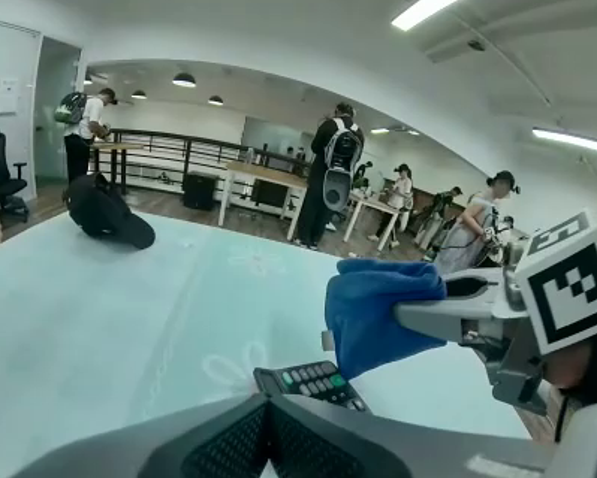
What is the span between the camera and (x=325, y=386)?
0.814 feet

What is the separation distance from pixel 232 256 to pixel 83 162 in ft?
9.505

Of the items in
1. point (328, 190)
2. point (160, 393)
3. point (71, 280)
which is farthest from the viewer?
point (328, 190)

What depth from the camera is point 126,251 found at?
1.321 feet

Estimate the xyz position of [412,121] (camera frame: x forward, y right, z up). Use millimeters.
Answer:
(3507, 1864, 1956)

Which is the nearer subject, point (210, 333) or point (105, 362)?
point (105, 362)

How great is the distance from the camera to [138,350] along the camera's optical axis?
217mm

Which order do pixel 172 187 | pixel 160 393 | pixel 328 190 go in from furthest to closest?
1. pixel 172 187
2. pixel 328 190
3. pixel 160 393

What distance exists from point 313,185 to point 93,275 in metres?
2.565

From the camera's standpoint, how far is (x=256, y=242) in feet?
2.160

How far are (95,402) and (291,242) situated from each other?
272.1cm

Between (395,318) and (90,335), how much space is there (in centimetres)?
37.3

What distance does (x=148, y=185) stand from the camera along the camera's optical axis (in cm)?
334.7

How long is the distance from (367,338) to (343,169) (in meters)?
2.460

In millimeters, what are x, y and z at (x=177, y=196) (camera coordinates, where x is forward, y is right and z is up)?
(3353, -1909, 745)

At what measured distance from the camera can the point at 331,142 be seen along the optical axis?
2373 millimetres

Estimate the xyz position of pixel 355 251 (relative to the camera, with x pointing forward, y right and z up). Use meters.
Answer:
(3.361, 0.843, -0.175)

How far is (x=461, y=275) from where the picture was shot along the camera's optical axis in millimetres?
222

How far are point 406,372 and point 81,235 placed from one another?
75.4cm

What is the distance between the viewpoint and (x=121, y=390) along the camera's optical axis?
0.532 ft

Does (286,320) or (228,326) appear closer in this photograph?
(228,326)

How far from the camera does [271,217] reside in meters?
3.606

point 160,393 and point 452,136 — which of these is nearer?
point 160,393
